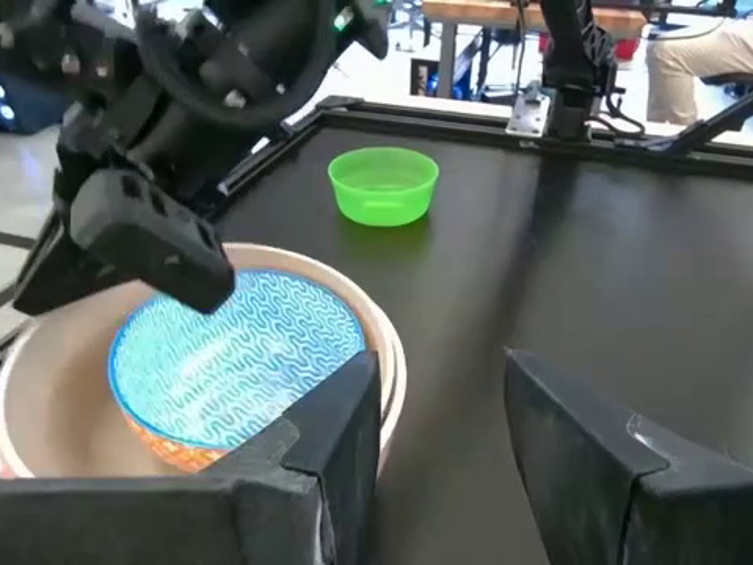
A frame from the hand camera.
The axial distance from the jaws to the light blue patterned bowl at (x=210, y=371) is 12.6 cm.
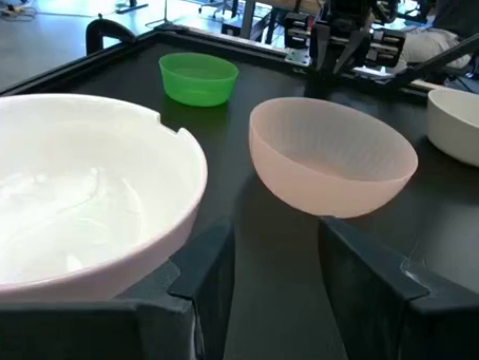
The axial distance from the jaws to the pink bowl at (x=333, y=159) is 30.3 cm.
